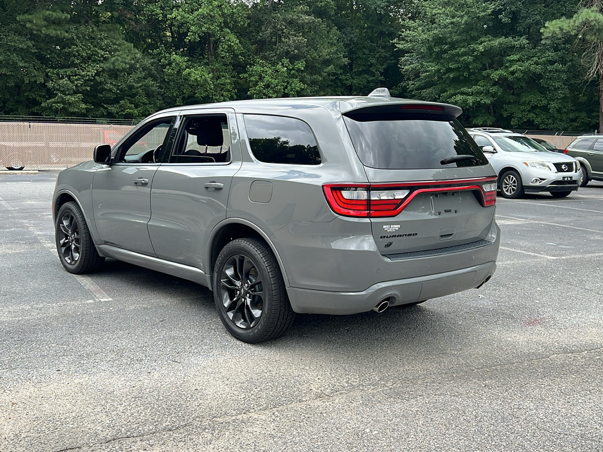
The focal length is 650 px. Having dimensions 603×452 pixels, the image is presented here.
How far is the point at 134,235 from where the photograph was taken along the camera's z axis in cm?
569

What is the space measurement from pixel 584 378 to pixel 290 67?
155ft

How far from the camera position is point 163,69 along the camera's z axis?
48.9m

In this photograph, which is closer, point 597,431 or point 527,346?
point 597,431

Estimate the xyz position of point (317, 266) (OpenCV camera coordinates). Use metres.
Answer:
(0.10, 0.26, 4.11)

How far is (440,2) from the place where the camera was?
47104 millimetres

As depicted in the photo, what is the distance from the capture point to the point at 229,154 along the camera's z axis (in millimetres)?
4833

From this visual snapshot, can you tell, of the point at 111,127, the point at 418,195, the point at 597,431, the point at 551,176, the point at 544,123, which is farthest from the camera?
the point at 544,123

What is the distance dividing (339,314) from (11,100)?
44.5 meters

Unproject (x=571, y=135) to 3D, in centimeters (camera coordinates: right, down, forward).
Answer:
(1649, -554, 3926)

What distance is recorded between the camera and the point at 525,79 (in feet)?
147

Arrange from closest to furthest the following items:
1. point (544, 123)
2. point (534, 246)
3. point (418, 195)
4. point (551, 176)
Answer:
point (418, 195)
point (534, 246)
point (551, 176)
point (544, 123)

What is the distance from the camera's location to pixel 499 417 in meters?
3.46

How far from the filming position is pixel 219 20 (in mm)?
48190

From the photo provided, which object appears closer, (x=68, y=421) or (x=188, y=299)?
(x=68, y=421)

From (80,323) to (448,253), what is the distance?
2.85 meters

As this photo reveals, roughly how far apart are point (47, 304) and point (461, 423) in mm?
3698

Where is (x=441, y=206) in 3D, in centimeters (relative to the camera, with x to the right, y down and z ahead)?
(96, -14, 440)

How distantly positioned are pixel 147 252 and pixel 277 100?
1.85m

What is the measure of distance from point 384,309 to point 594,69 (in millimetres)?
36865

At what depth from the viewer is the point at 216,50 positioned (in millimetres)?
51011

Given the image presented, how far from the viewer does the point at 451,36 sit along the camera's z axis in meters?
45.6

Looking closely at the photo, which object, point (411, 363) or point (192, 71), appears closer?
point (411, 363)
